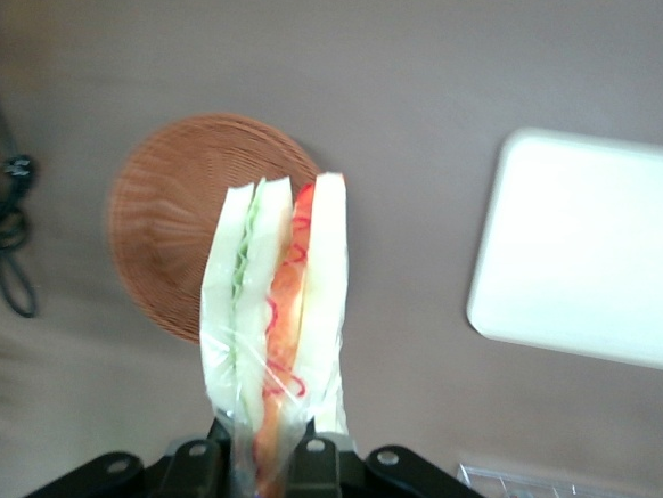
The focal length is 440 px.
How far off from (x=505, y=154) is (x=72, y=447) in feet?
2.517

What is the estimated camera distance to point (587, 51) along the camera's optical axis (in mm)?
537

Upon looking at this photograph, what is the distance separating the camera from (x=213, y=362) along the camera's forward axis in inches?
5.30

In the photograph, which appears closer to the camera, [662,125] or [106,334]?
[662,125]

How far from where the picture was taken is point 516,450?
0.621m

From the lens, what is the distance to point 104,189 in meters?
0.603

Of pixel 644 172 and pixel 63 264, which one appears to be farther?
pixel 63 264

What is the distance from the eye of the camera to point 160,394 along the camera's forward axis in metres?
0.648

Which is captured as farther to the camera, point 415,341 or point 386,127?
point 415,341

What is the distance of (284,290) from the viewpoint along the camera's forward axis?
0.141m

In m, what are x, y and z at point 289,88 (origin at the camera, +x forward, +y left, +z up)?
(0.567, 0.053, 0.204)

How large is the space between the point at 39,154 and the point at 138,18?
22.8cm

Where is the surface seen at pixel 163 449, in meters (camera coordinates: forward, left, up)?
(0.663, 0.259, -0.309)

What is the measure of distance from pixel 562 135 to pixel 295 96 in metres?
0.336

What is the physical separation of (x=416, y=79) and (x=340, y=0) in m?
0.133

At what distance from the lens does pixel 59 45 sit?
0.577 metres

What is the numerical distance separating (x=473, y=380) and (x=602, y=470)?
22.6cm

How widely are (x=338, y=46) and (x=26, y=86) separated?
41.9cm

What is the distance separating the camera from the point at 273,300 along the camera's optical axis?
14.0 cm

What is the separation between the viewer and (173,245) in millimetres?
598

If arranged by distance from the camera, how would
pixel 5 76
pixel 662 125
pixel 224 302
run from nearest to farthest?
1. pixel 224 302
2. pixel 662 125
3. pixel 5 76

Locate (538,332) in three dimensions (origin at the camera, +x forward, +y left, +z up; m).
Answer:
(0.590, -0.277, -0.112)

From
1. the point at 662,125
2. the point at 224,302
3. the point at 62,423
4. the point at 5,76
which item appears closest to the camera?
the point at 224,302
